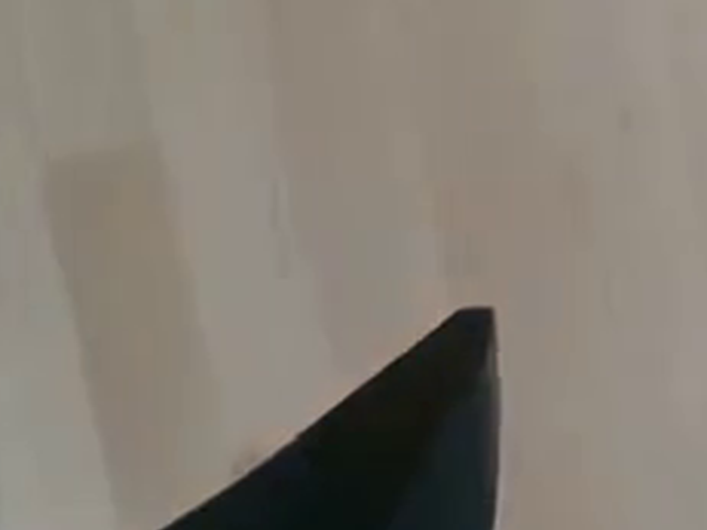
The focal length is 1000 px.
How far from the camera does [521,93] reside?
13.88 inches

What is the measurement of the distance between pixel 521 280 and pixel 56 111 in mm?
183

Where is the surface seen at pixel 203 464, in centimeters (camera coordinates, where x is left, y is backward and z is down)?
(5.4, -40.3, 7.4)

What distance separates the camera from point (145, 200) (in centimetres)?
39.3

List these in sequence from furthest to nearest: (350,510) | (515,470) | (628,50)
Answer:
(515,470), (628,50), (350,510)

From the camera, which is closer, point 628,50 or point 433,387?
point 433,387

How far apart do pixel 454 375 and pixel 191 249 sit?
0.311 m

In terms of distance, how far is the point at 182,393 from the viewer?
0.401m

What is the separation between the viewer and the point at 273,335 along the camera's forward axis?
15.30 inches

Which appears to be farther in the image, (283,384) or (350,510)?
(283,384)

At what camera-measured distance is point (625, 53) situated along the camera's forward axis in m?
0.342

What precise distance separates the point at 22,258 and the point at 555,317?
7.93 inches

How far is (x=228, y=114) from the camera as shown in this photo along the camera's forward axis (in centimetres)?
38.0

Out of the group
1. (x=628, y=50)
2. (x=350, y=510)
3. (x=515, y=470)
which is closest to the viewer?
(x=350, y=510)

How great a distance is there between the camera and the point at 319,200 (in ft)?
1.236

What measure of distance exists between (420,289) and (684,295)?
0.317 ft

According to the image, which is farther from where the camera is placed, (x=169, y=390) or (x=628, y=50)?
(x=169, y=390)

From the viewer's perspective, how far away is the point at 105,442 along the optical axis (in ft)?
1.350

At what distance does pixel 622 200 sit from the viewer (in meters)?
0.350

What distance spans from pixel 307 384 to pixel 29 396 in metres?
0.108

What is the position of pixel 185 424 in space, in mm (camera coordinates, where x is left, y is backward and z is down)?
(61, -403, 59)

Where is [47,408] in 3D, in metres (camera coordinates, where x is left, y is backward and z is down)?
(0.112, -0.415, 0.053)
